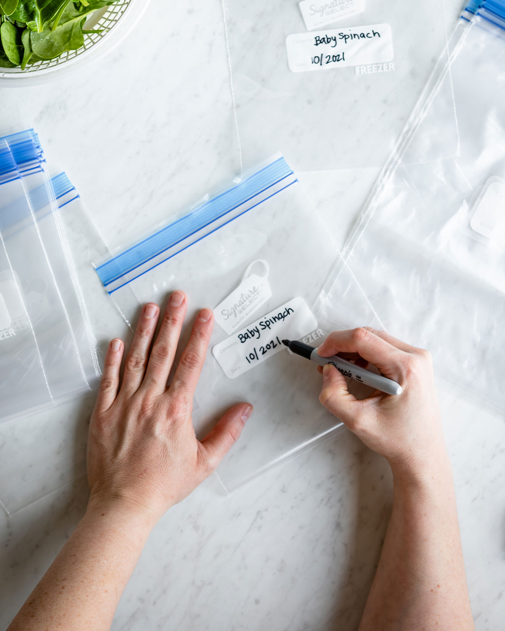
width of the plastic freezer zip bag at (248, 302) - 0.16m
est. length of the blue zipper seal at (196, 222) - 0.18m
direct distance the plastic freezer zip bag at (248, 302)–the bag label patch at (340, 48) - 0.22m
